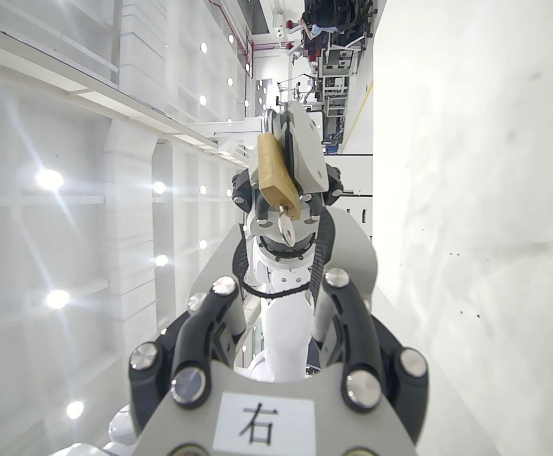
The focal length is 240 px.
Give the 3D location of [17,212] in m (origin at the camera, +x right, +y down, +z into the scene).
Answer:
(-2.905, -0.171, 2.343)

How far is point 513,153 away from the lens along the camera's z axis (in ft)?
0.542

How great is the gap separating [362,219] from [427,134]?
1.900 meters

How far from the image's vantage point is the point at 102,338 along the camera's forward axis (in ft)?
10.492

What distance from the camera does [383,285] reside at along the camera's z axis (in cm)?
54.1

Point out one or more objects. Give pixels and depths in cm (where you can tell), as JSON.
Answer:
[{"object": "matching label", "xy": [265, 424]}, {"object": "key", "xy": [286, 230], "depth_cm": 13.5}]

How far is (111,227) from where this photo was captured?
3.304 meters

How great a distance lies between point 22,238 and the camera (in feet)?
7.845

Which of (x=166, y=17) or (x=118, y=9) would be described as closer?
(x=118, y=9)

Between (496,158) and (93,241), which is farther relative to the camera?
(93,241)

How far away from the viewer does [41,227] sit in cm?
257.7

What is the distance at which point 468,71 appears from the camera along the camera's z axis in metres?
0.211

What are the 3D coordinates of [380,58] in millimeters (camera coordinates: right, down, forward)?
(222, -361, 496)

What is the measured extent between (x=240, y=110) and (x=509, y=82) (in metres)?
6.867

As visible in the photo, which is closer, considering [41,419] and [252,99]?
[41,419]

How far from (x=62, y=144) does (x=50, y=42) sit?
4.032 feet

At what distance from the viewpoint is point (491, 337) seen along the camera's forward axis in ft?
0.630

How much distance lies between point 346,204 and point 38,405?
413.0 cm
